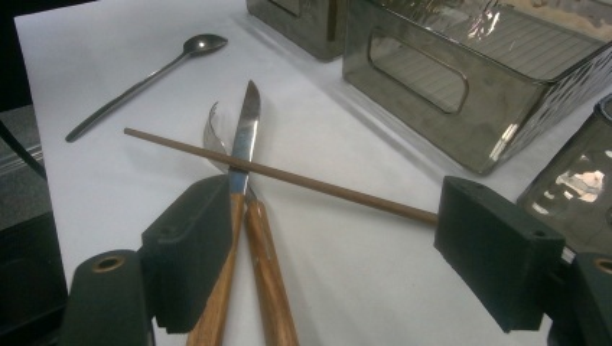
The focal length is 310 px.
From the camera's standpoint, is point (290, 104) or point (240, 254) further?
point (290, 104)

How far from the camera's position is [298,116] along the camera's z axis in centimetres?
25.5

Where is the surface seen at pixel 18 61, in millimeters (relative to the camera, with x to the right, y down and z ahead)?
(-940, -366, 1020)

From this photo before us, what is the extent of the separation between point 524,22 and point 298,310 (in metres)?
0.392

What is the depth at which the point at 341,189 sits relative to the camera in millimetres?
198

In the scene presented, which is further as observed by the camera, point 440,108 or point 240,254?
point 440,108

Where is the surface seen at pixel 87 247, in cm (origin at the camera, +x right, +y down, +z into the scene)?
(-12.8, 4.4, 18.3)

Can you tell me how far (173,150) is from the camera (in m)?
0.232

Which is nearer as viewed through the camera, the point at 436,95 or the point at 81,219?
the point at 81,219

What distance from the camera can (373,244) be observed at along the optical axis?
18.2 centimetres

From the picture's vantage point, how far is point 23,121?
1181mm

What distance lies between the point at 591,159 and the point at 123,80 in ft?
1.133

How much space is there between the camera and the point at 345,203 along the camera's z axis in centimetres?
20.1

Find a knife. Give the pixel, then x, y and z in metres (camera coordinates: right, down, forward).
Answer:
(246,136), at (-0.042, -0.026, 0.219)

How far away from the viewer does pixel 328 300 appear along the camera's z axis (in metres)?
0.163

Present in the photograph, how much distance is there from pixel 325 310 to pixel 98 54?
1.093 ft

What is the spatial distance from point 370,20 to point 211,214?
0.195m

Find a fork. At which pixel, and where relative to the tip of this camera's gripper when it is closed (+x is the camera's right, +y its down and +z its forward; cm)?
(212,130), offset (-7.9, -3.9, 12.7)

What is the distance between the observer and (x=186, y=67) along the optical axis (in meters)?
0.303
